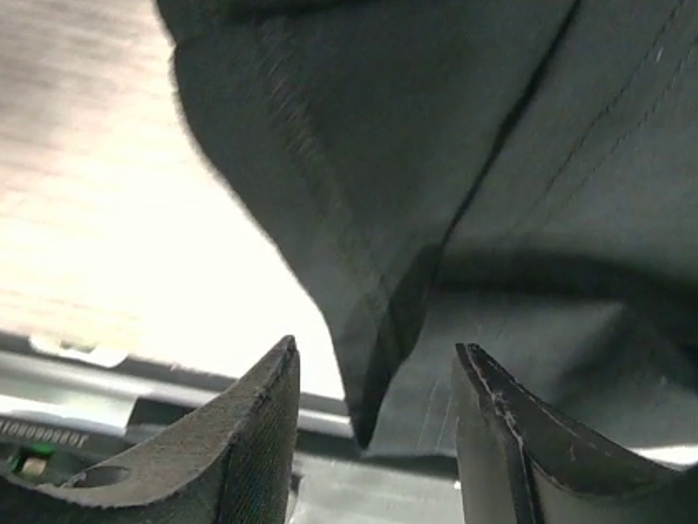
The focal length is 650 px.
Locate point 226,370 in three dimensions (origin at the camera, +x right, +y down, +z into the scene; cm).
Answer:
(-4.1, 3.7, 22.4)

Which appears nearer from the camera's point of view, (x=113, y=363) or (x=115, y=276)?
(x=115, y=276)

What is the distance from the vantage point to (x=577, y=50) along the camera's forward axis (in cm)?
11.2

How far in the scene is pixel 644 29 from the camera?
0.108m

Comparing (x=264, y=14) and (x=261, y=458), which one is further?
(x=264, y=14)

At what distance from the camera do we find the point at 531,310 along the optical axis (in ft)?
0.534

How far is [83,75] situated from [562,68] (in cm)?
10.7

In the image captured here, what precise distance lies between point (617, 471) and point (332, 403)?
0.547ft

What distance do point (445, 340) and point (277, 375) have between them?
0.058 m

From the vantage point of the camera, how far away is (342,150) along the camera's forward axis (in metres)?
0.130

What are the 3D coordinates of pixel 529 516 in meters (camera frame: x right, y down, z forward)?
(0.020, 0.028, 0.069)

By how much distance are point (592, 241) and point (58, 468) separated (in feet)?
0.699

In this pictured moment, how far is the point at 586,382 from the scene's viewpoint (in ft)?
0.548

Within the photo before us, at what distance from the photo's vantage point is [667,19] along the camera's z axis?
0.347 feet

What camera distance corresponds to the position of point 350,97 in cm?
12.1

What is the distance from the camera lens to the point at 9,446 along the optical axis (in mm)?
254

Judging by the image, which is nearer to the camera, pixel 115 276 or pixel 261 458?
pixel 261 458

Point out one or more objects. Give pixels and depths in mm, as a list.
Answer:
- black t-shirt (609, 171): 132 mm
